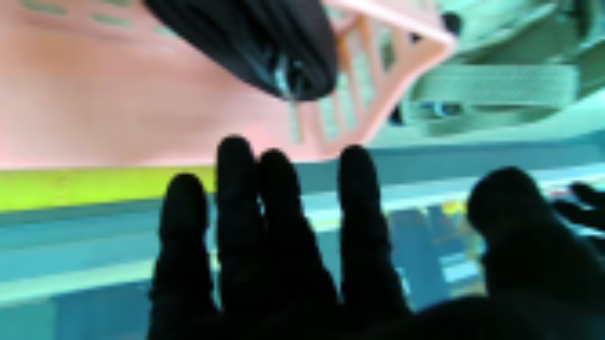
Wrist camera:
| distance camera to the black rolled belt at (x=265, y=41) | 5.1 inches |
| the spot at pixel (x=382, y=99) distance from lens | 6.3 inches |
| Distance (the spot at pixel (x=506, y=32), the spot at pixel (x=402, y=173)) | 14.6 inches |
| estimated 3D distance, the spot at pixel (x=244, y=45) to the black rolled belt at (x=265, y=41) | 0.5 inches |
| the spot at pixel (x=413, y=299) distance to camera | 17.8 inches |
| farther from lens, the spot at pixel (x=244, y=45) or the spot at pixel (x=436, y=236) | The spot at pixel (x=436, y=236) |
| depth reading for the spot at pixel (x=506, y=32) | 8.0 inches |
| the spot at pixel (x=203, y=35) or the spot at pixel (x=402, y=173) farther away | The spot at pixel (x=402, y=173) |
